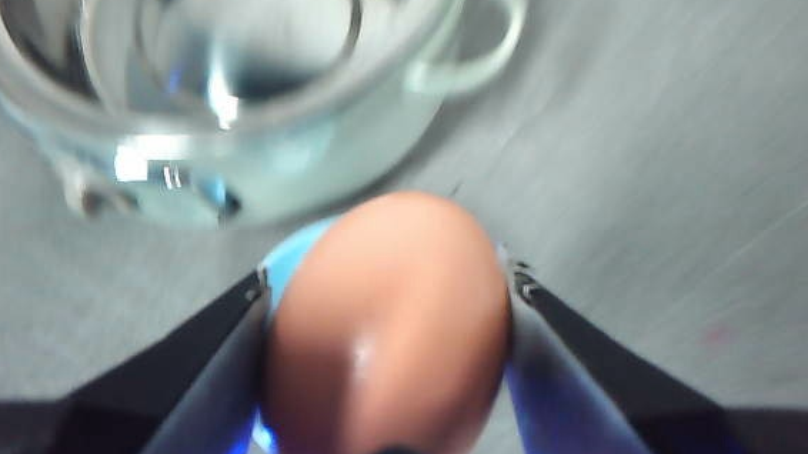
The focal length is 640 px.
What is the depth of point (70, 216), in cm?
38.8
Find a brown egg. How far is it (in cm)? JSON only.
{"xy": [390, 339], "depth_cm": 10.1}
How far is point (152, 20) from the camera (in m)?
0.391
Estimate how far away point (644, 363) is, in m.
0.093
